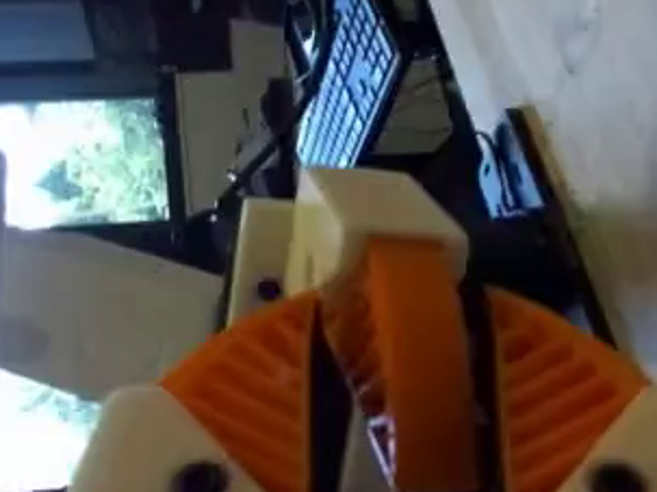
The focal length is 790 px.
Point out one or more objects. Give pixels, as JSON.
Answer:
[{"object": "fin", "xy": [413, 360]}]

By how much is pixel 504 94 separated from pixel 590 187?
0.425 feet

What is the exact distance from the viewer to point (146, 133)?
11.319 ft

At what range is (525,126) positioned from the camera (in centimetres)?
47.3

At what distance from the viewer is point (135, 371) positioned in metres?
0.284

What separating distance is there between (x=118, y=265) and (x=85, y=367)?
0.038m

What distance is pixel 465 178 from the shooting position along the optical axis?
1.829 feet

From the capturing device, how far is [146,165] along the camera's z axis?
342.4 centimetres

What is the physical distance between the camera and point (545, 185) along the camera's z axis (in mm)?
447

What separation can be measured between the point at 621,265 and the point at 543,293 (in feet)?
0.191

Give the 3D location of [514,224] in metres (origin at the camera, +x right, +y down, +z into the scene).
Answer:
(0.105, -0.012, 0.440)

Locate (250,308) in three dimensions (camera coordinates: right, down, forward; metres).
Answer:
(-0.024, 0.019, 0.244)

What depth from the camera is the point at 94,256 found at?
28.9 centimetres

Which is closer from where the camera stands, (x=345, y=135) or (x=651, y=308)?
(x=651, y=308)

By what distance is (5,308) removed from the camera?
0.964 feet

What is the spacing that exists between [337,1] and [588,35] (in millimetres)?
526
